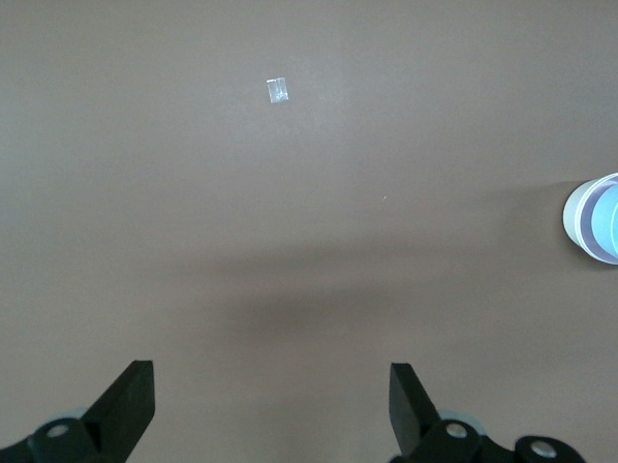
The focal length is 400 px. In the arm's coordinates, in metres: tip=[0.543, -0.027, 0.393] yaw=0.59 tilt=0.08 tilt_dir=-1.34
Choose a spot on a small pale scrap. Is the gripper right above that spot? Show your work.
Small pale scrap: pixel (278, 91)
Spot straight below the gripper: (299, 216)
Gap right in the picture ≈ -0.025 m
Gap up in the picture ≈ 0.167 m
Picture right, in the arm's axes = (cos(yaw), sin(yaw)) = (cos(0.59), sin(0.59)) = (0.831, 0.556)
Picture up, in the arm's axes = (-sin(yaw), cos(yaw)) = (-0.556, 0.831)
Move = gap right * picture right + gap up * picture up = -0.025 * (0.831, 0.556) + 0.167 * (-0.556, 0.831) = (-0.114, 0.125) m
Goal = tip + move = (0.543, -0.027) + (-0.114, 0.125) = (0.429, 0.098) m
Length of the move = sqrt((-0.114)^2 + 0.125^2) = 0.169 m
Lined up (within 0.02 m)? 0.169 >= 0.02, so no
